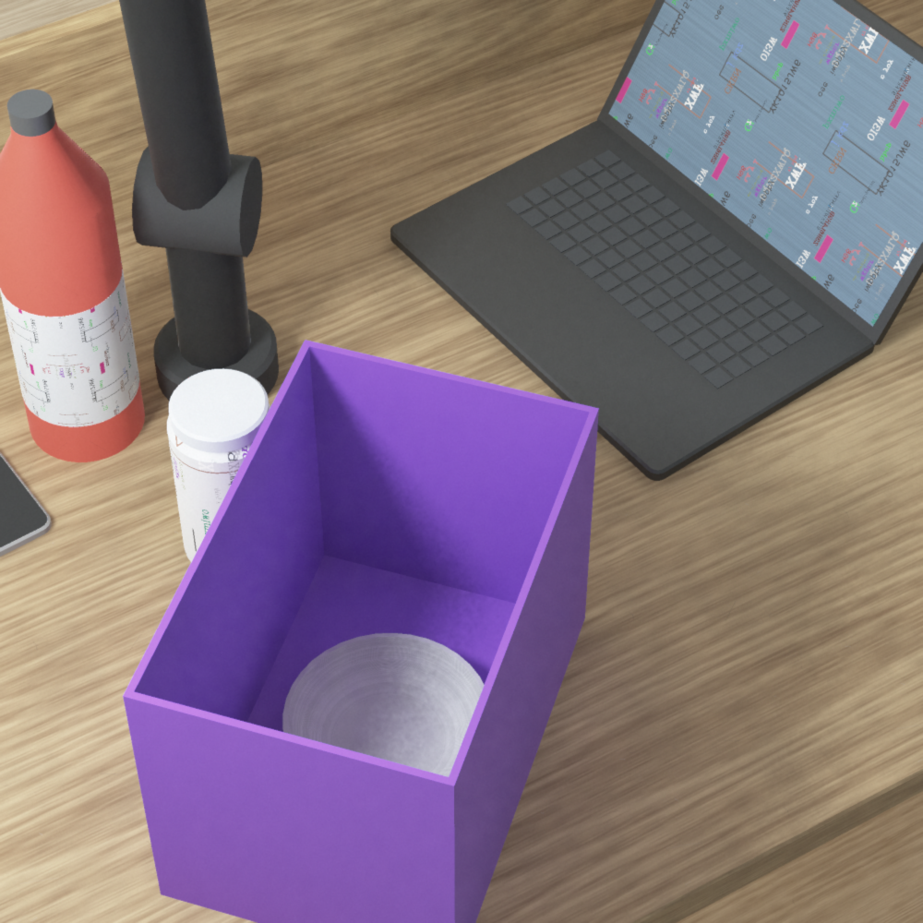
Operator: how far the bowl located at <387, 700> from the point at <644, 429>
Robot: 0.3 metres
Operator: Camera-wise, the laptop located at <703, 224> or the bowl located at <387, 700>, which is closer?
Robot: The bowl
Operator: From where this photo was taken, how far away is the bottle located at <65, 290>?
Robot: 1.6 metres
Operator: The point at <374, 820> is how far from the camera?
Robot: 1.3 metres
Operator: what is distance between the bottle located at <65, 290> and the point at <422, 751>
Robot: 0.4 metres
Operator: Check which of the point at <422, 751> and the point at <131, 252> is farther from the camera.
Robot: The point at <131, 252>
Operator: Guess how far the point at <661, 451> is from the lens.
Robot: 1.7 metres
